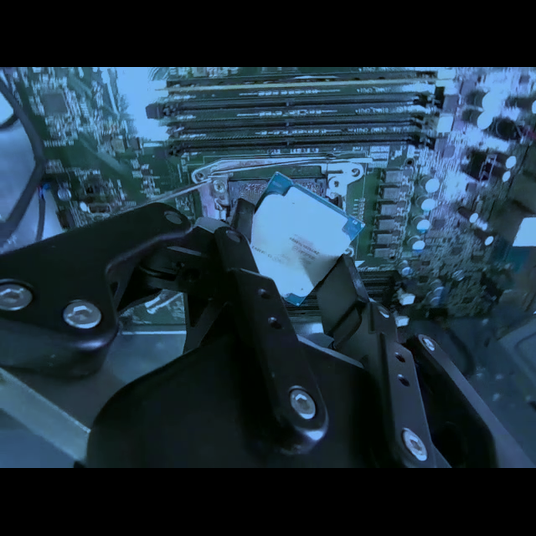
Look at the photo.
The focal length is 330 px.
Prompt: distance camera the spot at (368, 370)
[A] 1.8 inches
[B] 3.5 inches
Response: [B] 3.5 inches

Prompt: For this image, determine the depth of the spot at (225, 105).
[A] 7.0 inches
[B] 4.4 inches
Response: [A] 7.0 inches

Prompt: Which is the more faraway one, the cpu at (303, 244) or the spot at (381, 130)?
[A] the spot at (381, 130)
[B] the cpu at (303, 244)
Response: [A] the spot at (381, 130)

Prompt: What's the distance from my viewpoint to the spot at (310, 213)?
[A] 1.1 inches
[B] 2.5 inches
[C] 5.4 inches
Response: [C] 5.4 inches

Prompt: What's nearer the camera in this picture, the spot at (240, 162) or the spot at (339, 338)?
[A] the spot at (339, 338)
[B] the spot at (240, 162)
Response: [A] the spot at (339, 338)

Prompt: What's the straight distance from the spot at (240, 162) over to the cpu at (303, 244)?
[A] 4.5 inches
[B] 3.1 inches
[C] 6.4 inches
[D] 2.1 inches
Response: [B] 3.1 inches

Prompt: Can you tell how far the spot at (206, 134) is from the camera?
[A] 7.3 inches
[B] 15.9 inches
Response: [A] 7.3 inches

